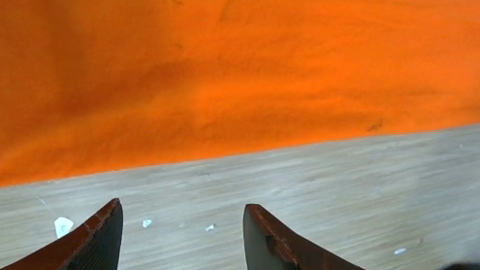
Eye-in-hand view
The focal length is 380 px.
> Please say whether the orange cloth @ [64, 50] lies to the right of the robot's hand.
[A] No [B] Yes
A
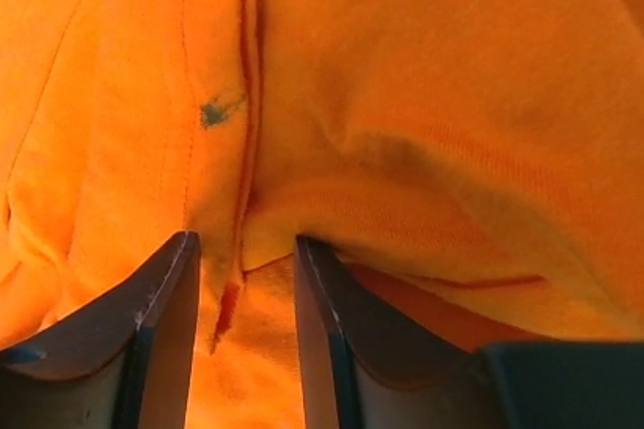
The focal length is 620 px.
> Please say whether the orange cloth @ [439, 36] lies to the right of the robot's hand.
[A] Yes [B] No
A
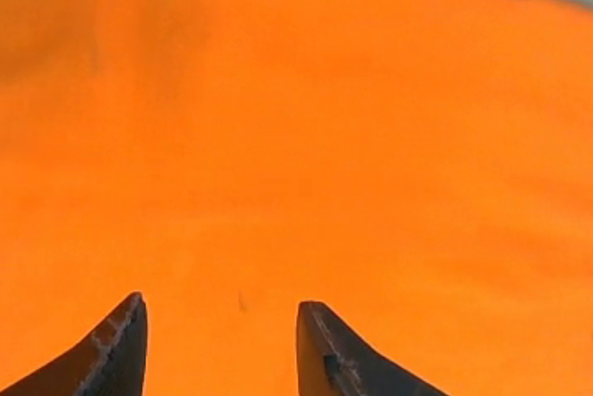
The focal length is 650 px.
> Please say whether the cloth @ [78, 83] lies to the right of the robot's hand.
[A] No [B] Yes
A
